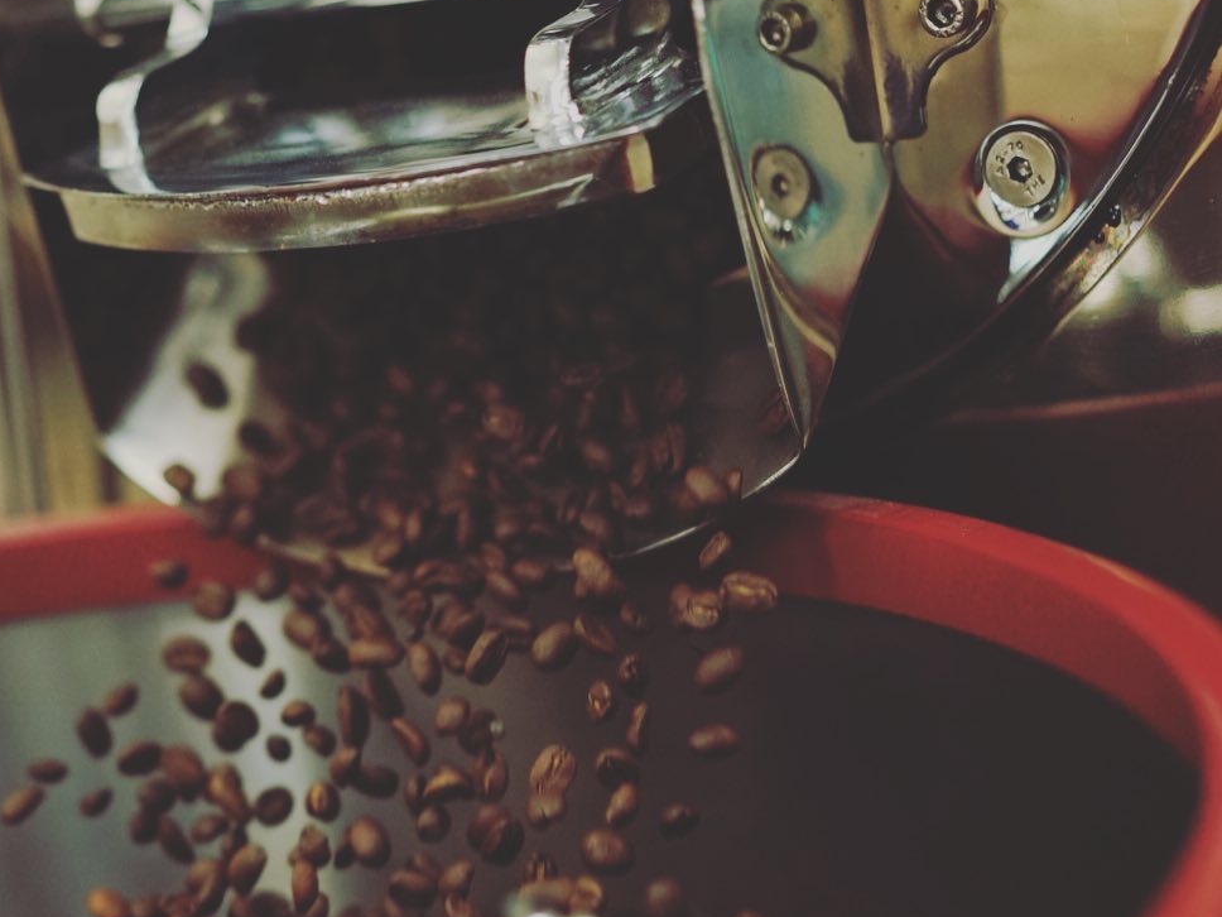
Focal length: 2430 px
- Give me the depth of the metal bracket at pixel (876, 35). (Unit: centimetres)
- roughly 44.0cm
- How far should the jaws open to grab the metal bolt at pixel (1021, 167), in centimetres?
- roughly 1.5cm
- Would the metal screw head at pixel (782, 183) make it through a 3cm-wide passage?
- yes
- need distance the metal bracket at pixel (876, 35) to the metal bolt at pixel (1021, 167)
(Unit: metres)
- roughly 0.037m
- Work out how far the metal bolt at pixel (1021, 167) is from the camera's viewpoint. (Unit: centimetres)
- roughly 44.9cm
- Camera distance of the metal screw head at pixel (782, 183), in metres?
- roughly 0.432m
